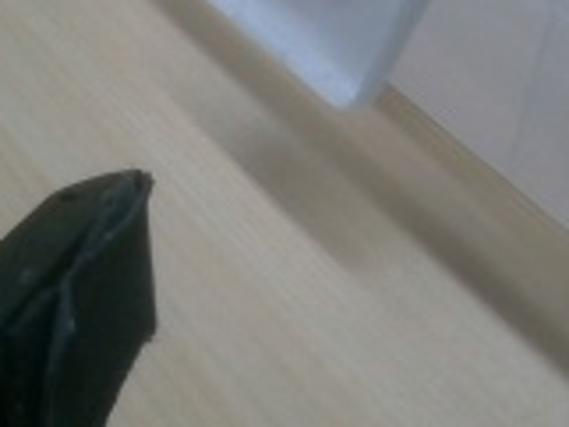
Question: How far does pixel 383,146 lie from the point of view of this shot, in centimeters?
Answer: The depth is 24.5cm.

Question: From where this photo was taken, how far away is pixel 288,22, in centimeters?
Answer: Estimated at 20.0cm.

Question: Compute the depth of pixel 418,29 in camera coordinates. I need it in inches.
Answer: I'd say 8.4in.

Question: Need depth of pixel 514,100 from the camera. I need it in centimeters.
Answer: I'd say 20.2cm.

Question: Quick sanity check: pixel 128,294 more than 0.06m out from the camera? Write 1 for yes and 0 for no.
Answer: 1

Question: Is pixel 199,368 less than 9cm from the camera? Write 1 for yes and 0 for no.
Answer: 0

